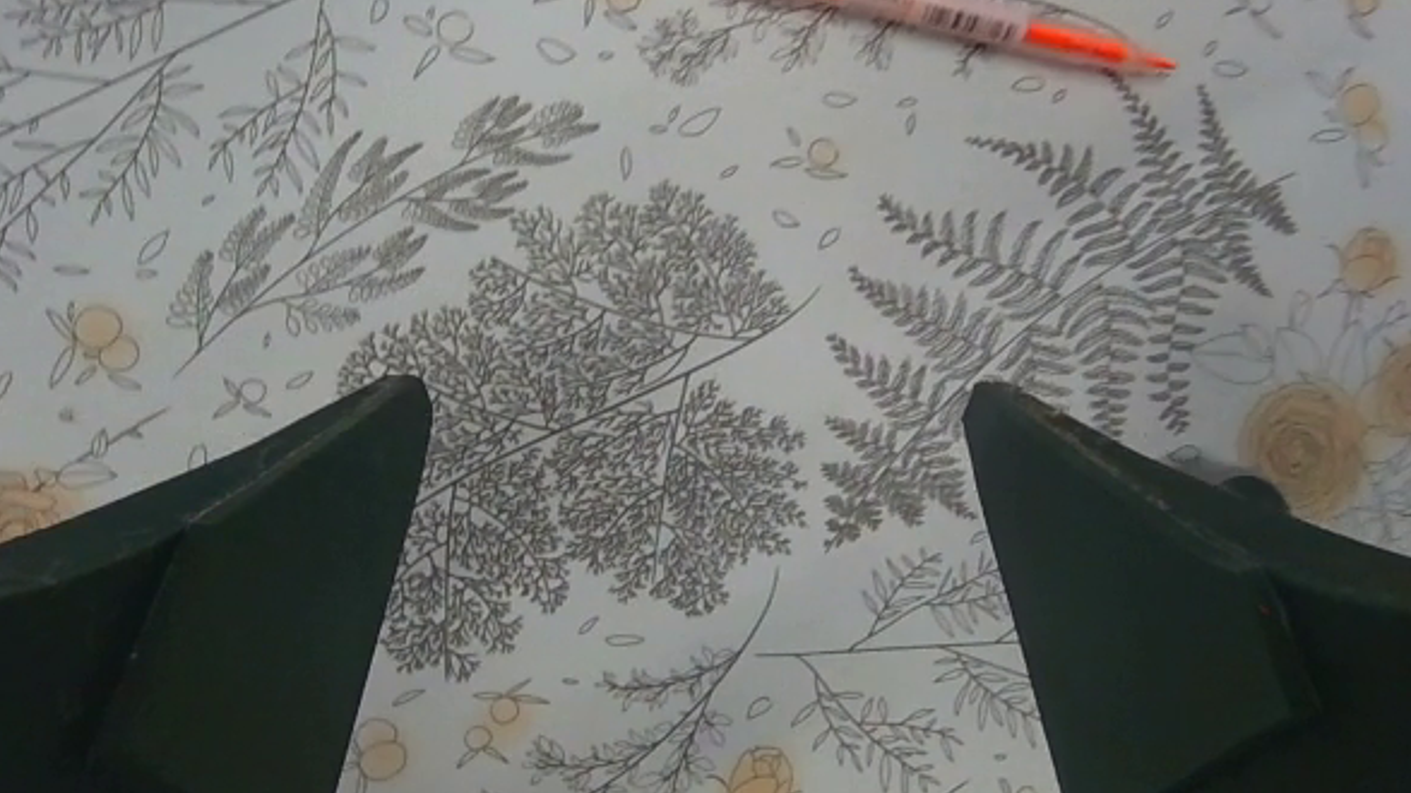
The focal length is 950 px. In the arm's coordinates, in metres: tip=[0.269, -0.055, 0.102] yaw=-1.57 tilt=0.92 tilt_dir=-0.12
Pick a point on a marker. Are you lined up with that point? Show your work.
Marker: at (981, 20)
Where the gripper would land, going straight down: (643, 370)
Offset right in the image ~ 0.083 m
Offset up in the image ~ 0.087 m
Image right, in the arm's axes = (cos(yaw), sin(yaw)) = (cos(-1.57), sin(-1.57)) = (0.001, -1.000)
Image up, in the arm's axes = (-sin(yaw), cos(yaw)) = (1.000, 0.001)
Move = offset right * image right + offset up * image up = 0.083 * (0.001, -1.000) + 0.087 * (1.000, 0.001) = (0.087, -0.083) m
New position = tip + move = (0.269, -0.055) + (0.087, -0.083) = (0.356, -0.138) m
Distance to move = sqrt(0.087**2 + (-0.083)**2) = 0.120 m
Lined up (within 0.02 m)? 0.120 >= 0.02, so no
